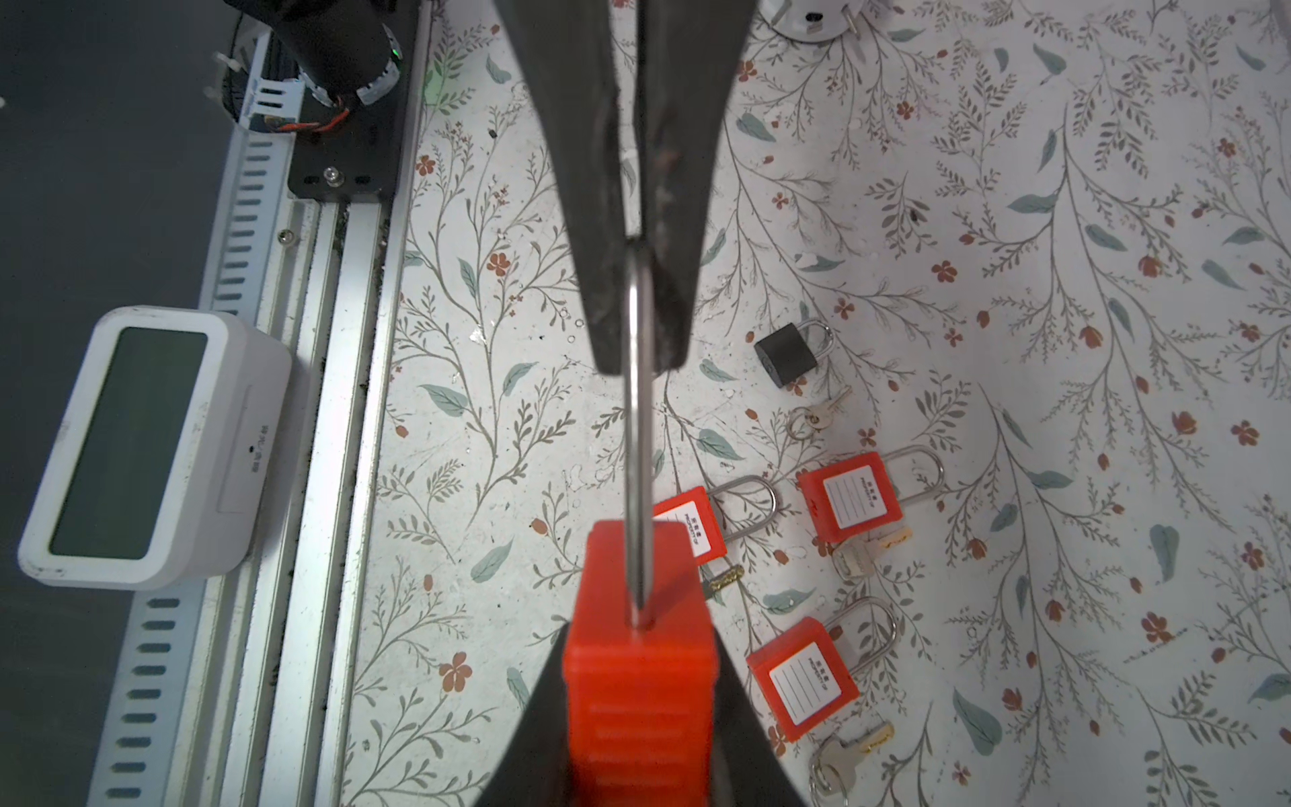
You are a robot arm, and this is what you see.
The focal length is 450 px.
closest to cam between the key at (836, 763) and the red ribbed plastic padlock at (639, 676)?
=> the red ribbed plastic padlock
Give me the direct distance from the red ribbed plastic padlock at (639, 676) to the key at (836, 763).
=> about 26.8 cm
The small black padlock at (787, 354) width?
=> about 3.1 cm
What's the depth of the small black padlock at (787, 354) in this frame?
=> about 29.0 cm
